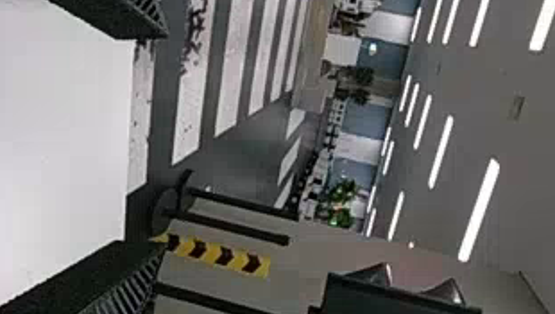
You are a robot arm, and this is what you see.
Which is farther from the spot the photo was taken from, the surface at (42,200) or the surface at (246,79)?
the surface at (246,79)
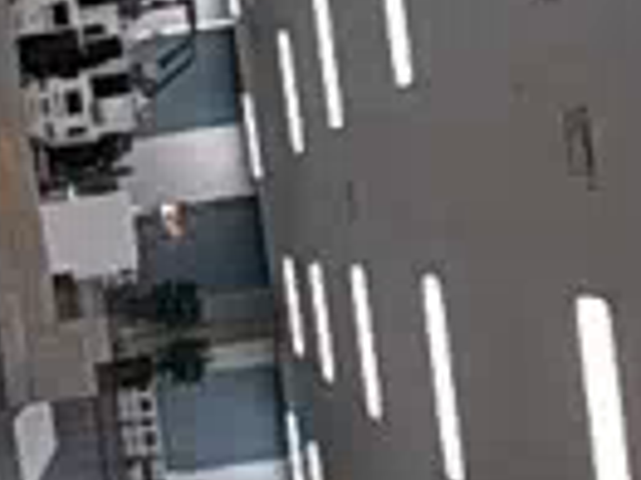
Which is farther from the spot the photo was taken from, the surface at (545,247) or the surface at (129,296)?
the surface at (129,296)
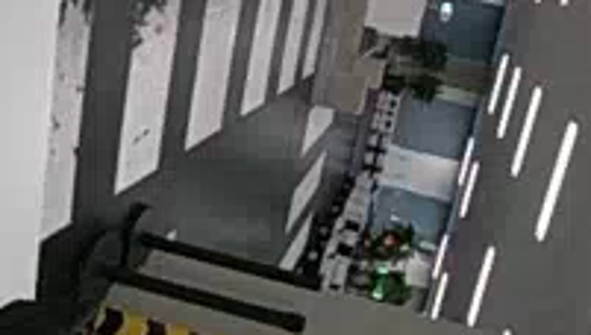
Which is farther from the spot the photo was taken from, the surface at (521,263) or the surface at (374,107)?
the surface at (374,107)
